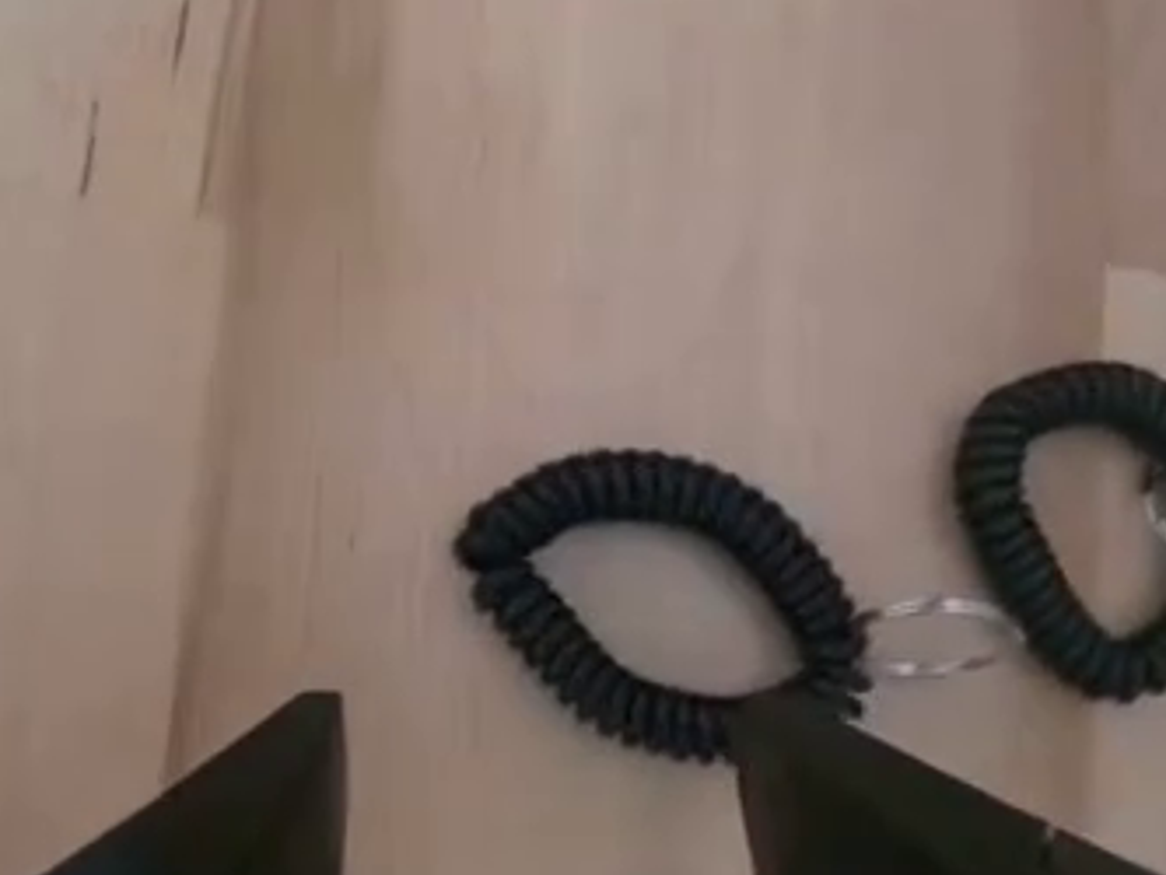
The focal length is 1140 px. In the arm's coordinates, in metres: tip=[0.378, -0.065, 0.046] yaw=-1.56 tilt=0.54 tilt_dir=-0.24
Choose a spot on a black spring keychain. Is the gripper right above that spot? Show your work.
Black spring keychain: at (604, 488)
Spot straight below the gripper: (468, 753)
Gap right in the picture ~ 0.018 m
Gap up in the picture ~ 0.036 m
Picture right, in the arm's axes = (cos(yaw), sin(yaw)) = (cos(-1.56), sin(-1.56)) = (0.011, -1.000)
Picture up, in the arm's axes = (-sin(yaw), cos(yaw)) = (1.000, 0.011)
Move = gap right * picture right + gap up * picture up = 0.018 * (0.011, -1.000) + 0.036 * (1.000, 0.011) = (0.036, -0.018) m
Goal = tip + move = (0.378, -0.065) + (0.036, -0.018) = (0.414, -0.083) m
Distance to move = sqrt(0.036**2 + (-0.018)**2) = 0.040 m
Lined up (within 0.02 m)? 0.040 >= 0.02, so no
